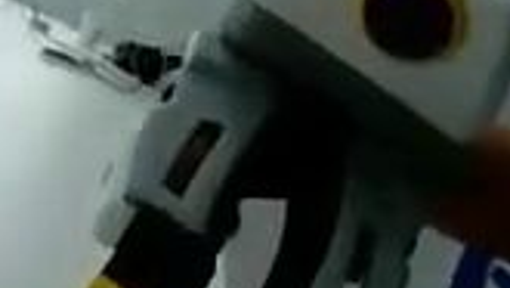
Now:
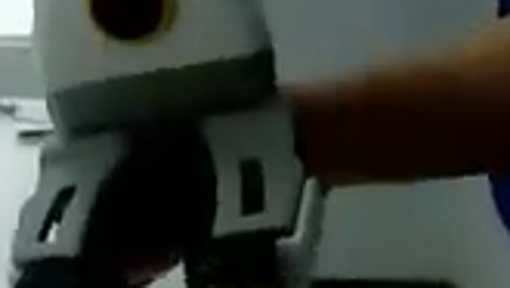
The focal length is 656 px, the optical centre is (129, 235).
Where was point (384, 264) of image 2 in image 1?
out of view
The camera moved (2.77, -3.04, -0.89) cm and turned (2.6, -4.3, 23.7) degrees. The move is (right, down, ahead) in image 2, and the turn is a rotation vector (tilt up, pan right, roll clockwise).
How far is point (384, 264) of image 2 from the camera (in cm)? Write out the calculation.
Same point in image 1: out of view, so can't triangulate
Estimated depth ≈ 258.8 cm
